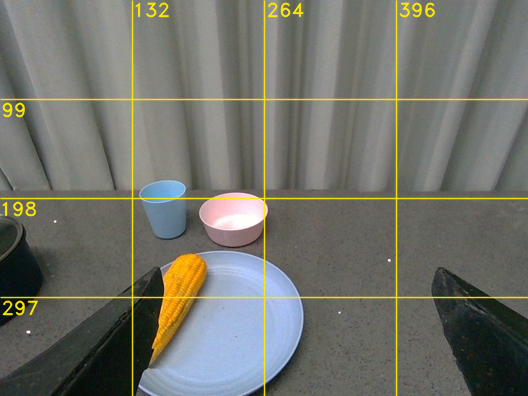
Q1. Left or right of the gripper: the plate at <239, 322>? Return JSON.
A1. {"estimate": "left"}

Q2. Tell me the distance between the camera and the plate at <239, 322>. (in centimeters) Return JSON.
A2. {"estimate_cm": 41.4}

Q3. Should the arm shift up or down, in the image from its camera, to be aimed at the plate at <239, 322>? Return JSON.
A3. {"estimate": "down"}

